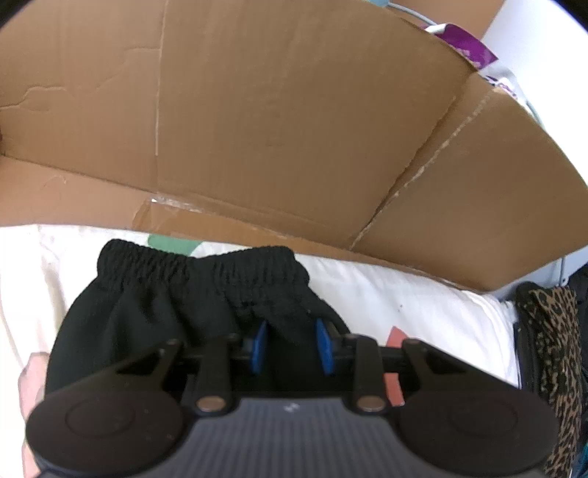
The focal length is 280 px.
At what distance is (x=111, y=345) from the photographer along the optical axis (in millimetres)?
109

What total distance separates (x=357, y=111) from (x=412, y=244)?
142 millimetres

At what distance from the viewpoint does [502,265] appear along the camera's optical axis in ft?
0.756

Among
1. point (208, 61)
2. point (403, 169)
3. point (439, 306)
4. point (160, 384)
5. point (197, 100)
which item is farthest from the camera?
point (439, 306)

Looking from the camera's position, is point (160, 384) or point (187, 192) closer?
point (160, 384)

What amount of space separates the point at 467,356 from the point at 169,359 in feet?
0.807

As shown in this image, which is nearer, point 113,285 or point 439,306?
point 113,285

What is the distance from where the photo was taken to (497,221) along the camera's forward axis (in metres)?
0.190

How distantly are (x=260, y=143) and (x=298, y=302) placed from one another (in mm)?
107

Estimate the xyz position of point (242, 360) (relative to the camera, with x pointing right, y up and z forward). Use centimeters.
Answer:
(-1.6, -3.4, 8.6)

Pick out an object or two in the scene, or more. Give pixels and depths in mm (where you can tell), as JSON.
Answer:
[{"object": "large cardboard sheet", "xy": [276, 121], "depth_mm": 154}, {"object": "leopard-print cloth", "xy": [551, 349]}]

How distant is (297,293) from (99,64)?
0.205 m

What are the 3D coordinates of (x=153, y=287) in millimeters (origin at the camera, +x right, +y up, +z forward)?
(-81, -17, 144)

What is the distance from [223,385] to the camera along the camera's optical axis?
0.220 ft

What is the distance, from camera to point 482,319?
22.7 centimetres

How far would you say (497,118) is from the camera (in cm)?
12.4

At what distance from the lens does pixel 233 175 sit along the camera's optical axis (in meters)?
0.194

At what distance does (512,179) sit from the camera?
15.5 cm
